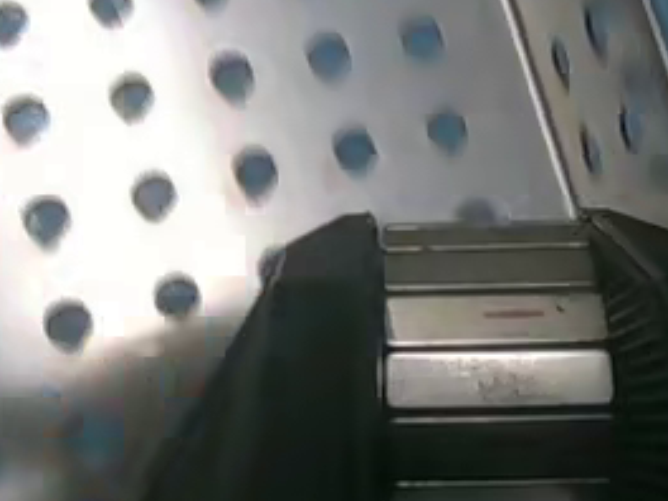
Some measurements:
- pixel (540, 352) or pixel (621, 135) in front: Pixel (540, 352)
- pixel (393, 246) camera distance: 9.7 cm
- pixel (464, 482) z distance from camera: 8.8 cm
- distance from pixel (621, 135) to pixel (540, 352): 7.0 cm
- sensor-to-pixel (616, 185) distance: 14.5 cm
- pixel (178, 122) depth (from camera): 14.2 cm
